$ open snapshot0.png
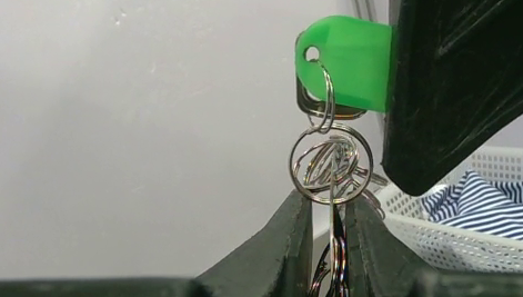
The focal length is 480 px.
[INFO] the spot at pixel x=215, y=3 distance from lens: 0.79 m
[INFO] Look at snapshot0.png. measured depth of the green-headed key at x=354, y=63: 0.12 m
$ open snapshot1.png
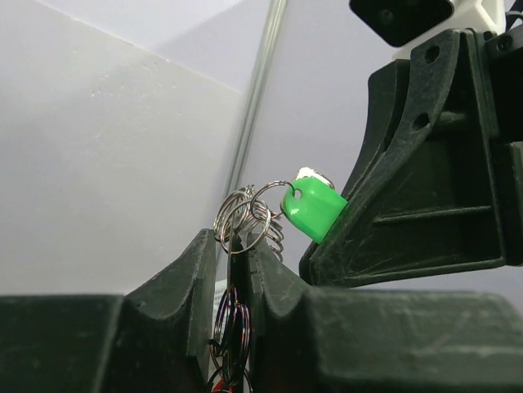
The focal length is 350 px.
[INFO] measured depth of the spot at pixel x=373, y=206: 0.15 m
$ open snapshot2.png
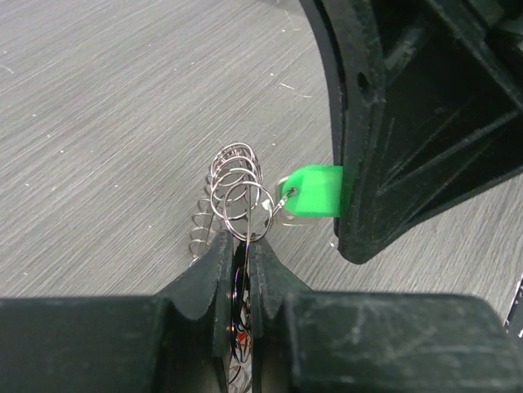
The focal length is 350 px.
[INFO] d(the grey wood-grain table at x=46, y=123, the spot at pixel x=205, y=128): 0.16 m
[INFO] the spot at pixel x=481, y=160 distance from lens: 0.12 m
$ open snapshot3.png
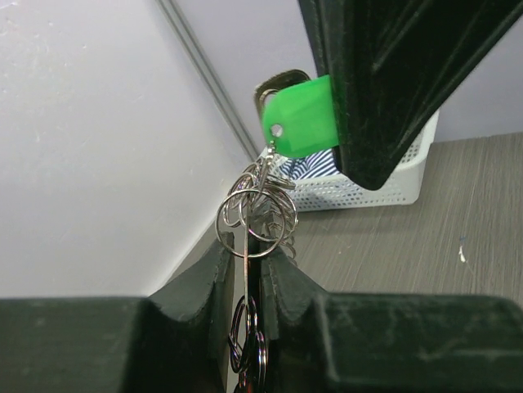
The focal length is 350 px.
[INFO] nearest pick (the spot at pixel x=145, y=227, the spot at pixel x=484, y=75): the spot at pixel x=484, y=75
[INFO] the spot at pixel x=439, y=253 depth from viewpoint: 0.50 m
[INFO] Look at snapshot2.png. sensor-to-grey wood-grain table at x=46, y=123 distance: 0.34 m
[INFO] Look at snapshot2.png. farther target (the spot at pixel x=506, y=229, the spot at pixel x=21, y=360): the spot at pixel x=506, y=229
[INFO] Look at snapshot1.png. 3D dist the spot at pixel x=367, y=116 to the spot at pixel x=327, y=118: 0.73 m
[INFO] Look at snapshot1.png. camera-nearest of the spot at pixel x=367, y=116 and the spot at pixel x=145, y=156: the spot at pixel x=367, y=116
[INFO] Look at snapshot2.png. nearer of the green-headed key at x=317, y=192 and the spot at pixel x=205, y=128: the green-headed key at x=317, y=192
